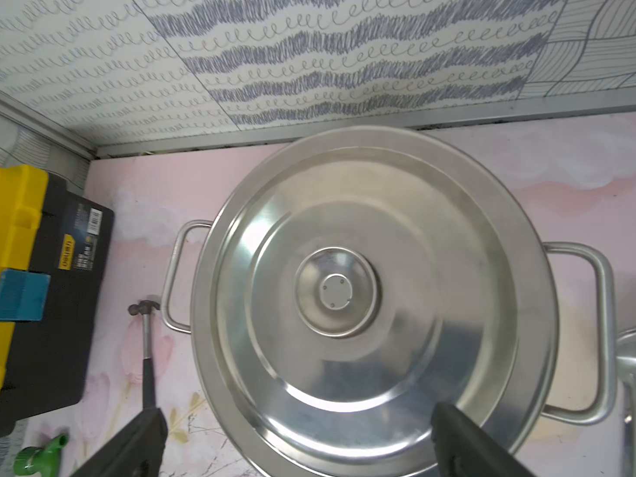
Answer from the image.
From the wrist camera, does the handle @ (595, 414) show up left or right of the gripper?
right
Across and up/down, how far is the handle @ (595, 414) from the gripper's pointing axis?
right: 16.4 cm / down: 5.7 cm
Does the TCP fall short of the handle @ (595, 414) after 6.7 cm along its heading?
no
